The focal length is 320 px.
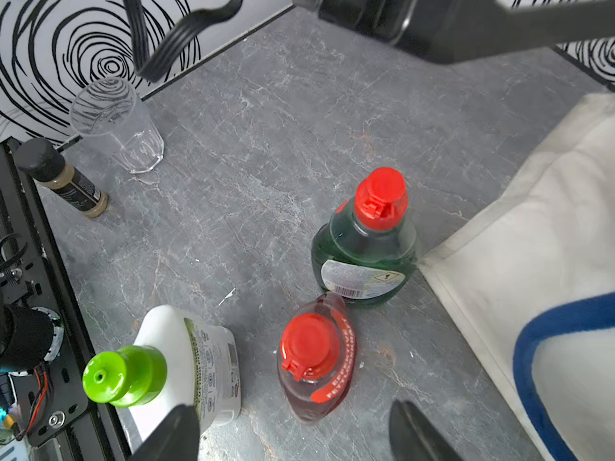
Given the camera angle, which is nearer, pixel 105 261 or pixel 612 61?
pixel 105 261

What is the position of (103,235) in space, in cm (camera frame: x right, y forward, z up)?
(-26.9, 40.6, -0.6)

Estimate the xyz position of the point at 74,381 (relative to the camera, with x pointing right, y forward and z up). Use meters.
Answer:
(-0.255, 0.332, -0.154)

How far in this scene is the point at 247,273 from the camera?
1.232 feet

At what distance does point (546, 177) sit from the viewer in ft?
0.609

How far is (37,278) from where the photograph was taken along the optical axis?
0.378m

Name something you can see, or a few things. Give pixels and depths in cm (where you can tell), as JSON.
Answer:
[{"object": "dark green bottle", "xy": [364, 249], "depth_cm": 21.0}, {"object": "spice jar", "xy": [64, 178], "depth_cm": 35.3}, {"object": "red bottle", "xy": [315, 367], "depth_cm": 14.7}, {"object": "glass", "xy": [115, 124]}, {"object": "off-white shopping bag", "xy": [584, 249], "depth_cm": 18.7}]

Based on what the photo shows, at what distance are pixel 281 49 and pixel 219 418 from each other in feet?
1.576

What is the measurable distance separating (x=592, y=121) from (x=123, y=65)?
1.939 feet

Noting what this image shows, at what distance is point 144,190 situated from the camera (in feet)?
1.401

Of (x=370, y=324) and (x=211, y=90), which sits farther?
(x=211, y=90)

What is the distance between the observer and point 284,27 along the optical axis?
52.1 centimetres

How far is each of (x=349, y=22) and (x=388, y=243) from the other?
0.437ft

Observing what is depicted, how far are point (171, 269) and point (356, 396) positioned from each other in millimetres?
253

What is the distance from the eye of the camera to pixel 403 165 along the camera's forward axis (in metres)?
0.415

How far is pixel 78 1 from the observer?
41.6cm

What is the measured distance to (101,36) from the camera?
0.459m

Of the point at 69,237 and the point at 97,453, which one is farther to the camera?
the point at 69,237
